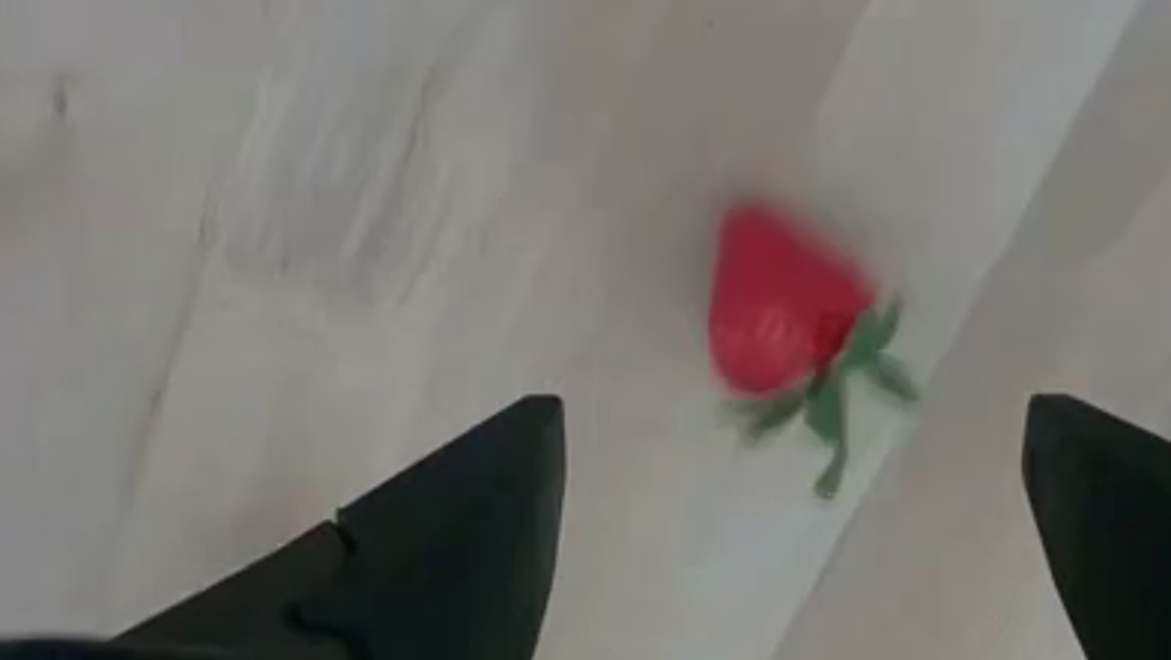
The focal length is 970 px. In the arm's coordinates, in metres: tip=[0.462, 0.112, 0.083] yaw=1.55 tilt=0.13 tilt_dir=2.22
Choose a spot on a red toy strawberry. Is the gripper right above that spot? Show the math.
Red toy strawberry: pixel (787, 309)
Where the gripper would land: (743, 301)
Offset right in the image ≈ 0.007 m
Offset up in the image ≈ -0.001 m
Image right, in the arm's axes = (cos(yaw), sin(yaw)) = (cos(1.55), sin(1.55)) = (0.021, 1.000)
Image up, in the arm's axes = (-sin(yaw), cos(yaw)) = (-1.000, 0.021)
Move = offset right * image right + offset up * image up = 0.007 * (0.021, 1.000) + (-0.001) * (-1.000, 0.021) = (0.001, 0.007) m
Target = tip + move = (0.462, 0.112) + (0.001, 0.007) = (0.463, 0.119) m
Distance to move = sqrt(0.001^2 + 0.007^2) = 0.007 m
Lined up (within 0.02 m)? 0.007 < 0.02, so yes
